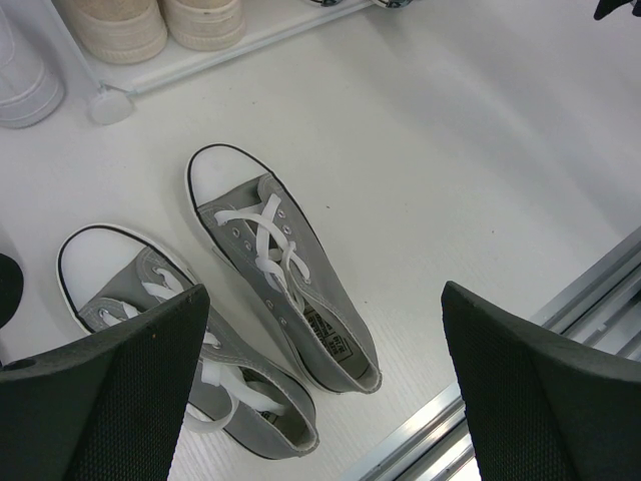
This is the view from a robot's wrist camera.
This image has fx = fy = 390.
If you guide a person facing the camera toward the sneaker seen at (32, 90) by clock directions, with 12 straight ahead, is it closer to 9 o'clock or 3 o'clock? 3 o'clock
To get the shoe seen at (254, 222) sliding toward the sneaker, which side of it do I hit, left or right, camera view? right
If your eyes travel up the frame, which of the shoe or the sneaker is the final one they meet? the sneaker
